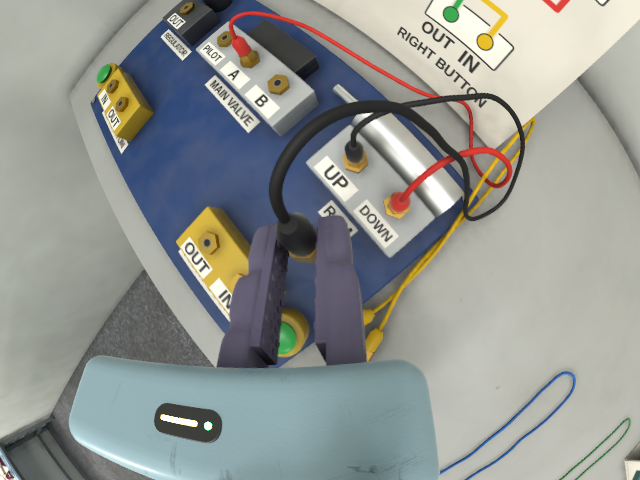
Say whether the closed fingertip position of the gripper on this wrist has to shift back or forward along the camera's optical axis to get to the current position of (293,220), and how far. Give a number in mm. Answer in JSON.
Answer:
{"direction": "back", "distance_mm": 23}

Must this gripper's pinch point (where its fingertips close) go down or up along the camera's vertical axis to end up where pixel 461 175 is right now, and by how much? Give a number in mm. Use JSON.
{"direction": "up", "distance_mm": 61}

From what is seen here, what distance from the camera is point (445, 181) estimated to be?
21.1cm

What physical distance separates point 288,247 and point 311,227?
0.011 meters

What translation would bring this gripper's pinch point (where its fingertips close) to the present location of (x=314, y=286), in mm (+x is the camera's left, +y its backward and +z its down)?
(5, -145, 47)

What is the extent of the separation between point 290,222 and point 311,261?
0.103ft

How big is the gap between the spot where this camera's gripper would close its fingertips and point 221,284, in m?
0.162

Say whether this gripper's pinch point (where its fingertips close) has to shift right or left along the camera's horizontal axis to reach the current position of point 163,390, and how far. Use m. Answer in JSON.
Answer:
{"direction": "left", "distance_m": 0.038}

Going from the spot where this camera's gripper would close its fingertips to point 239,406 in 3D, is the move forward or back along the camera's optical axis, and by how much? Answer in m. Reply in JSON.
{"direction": "back", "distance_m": 0.068}

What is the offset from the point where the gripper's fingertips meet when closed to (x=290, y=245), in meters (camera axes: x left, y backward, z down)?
(0.010, 0.020, 0.005)

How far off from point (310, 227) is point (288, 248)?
0.44 inches

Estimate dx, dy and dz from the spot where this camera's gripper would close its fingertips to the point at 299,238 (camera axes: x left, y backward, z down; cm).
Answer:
(0.7, 2.1, 0.3)

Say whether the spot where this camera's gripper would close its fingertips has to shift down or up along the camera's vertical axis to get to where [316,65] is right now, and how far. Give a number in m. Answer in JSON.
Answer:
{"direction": "up", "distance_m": 0.176}

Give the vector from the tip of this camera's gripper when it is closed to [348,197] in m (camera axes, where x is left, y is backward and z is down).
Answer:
(-0.023, -0.109, -0.031)

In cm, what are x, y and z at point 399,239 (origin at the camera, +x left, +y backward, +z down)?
(-6.5, -22.3, 0.0)

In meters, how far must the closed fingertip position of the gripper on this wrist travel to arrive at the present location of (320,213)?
0.145

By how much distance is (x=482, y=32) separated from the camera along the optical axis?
0.555 feet

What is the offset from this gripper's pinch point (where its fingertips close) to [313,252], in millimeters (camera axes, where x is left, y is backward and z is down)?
(3, 4, 9)

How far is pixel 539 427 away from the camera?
0.231m

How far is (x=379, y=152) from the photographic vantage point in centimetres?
23.0
